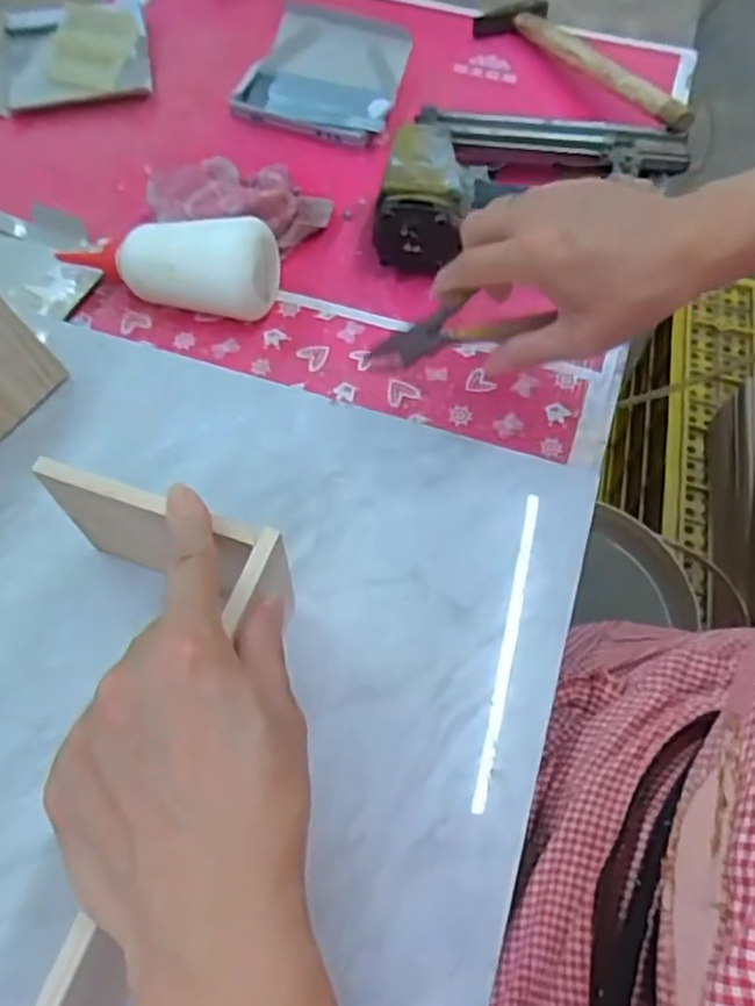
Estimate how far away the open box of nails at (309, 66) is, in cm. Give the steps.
Edges: (251, 67), (393, 107)
Physical span ≈ 12.8 cm
Span in pixels = sqrt((393 - 251)^2 + (107 - 67)^2) = 148 px
Focal length ≈ 710 px
Distance = focal length * physical span / span in pixels = 710 * 12.8 / 148 = 61.4 cm
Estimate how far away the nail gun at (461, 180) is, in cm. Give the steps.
Edges: (378, 258), (685, 134)
Physical span ≈ 24.4 cm
Span in pixels = sqrt((685 - 378)^2 + (258 - 134)^2) = 331 px
Distance = focal length * physical span / span in pixels = 710 * 24.4 / 331 = 52.3 cm
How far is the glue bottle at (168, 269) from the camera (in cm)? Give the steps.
Edges: (58, 259), (280, 259)
Physical span ≈ 15.3 cm
Span in pixels = 280 - 58 = 222 px
Distance = focal length * physical span / span in pixels = 710 * 15.3 / 222 = 48.9 cm
